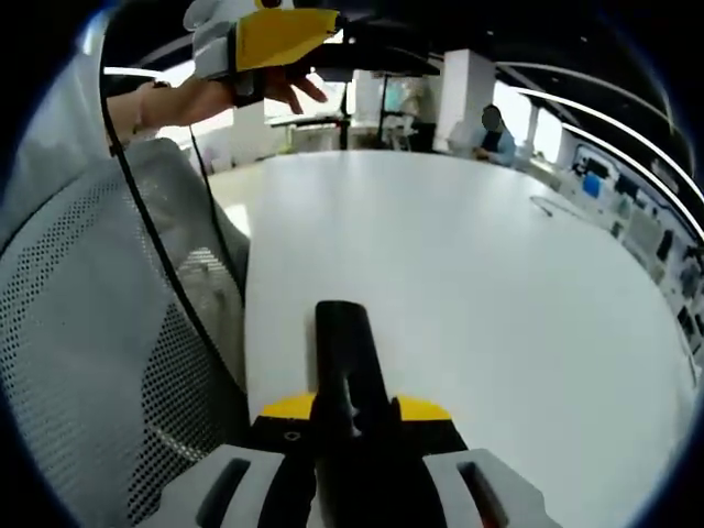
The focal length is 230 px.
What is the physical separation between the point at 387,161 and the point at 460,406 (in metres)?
0.592

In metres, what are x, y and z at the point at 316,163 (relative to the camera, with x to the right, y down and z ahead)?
(-0.088, -0.284, 0.507)

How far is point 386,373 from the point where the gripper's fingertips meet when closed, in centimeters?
1.5

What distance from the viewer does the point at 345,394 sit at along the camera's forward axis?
10.4 cm

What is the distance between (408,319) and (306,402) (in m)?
0.106

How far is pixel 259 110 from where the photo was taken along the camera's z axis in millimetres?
2433

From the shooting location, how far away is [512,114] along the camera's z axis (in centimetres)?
258.1

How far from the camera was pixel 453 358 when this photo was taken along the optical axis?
147 mm

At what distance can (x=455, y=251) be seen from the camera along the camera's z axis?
0.245 m

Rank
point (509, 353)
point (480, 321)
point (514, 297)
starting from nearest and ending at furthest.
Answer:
point (509, 353)
point (480, 321)
point (514, 297)

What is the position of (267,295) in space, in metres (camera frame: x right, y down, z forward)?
(-0.070, 0.012, 0.183)

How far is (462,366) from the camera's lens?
5.54 inches

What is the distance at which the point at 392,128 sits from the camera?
5.846 ft

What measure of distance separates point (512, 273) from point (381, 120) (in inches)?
70.35

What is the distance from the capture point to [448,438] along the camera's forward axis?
0.204 ft

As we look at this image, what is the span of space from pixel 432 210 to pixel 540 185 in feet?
2.860

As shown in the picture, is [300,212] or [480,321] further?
[300,212]

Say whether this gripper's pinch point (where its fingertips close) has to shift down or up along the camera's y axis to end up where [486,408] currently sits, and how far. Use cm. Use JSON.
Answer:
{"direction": "down", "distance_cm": 2.7}

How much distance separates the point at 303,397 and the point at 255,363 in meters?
0.061

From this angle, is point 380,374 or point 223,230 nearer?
point 380,374

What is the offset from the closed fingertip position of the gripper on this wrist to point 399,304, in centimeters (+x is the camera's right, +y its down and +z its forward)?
(2.7, -3.7, 5.6)

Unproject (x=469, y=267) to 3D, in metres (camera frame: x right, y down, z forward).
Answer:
(0.123, -0.014, 0.223)

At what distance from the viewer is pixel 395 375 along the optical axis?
13.7cm

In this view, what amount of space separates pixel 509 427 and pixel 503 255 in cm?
21.1

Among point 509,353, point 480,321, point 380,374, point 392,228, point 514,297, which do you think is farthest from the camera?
point 392,228

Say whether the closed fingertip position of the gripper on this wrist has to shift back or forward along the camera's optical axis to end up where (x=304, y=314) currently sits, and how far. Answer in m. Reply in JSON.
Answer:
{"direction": "forward", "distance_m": 0.043}

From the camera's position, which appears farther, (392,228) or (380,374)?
(392,228)
